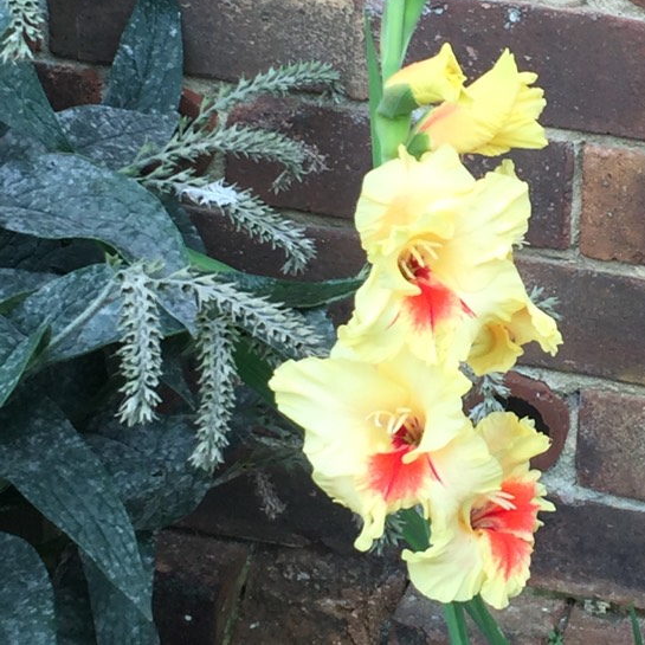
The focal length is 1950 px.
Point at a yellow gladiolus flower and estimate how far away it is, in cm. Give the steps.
Position in the image: (381, 431)
Edges: (270, 384), (497, 481)
Size in the image = sqrt((497 - 270)^2 + (481 - 384)^2) = 247 px
Actual size: about 11.5 cm
Depth = focal length * actual size / size in the image = 1950 * 11.5 / 247 = 90.8 cm
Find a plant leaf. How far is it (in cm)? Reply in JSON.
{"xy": [149, 47], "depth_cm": 122.3}
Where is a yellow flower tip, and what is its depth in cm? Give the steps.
Position in the image: (491, 114)
Edges: (429, 137), (542, 94)
Size in the image = sqrt((542 - 429)^2 + (137 - 94)^2) = 121 px
Actual size: about 5.8 cm
Depth = focal length * actual size / size in the image = 1950 * 5.8 / 121 = 93.5 cm
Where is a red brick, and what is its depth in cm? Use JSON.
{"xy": [629, 90], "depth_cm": 118.6}
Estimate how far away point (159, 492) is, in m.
1.100
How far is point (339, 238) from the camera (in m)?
1.270
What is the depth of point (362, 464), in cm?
90.5
